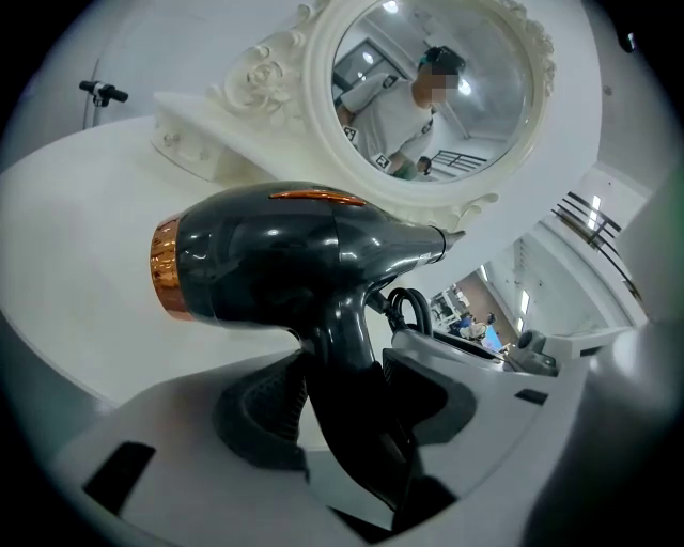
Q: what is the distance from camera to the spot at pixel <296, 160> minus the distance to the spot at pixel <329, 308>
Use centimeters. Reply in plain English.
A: Compared with the spot at pixel <329, 308>, the spot at pixel <296, 160> is farther from the lens by 19.3 centimetres.
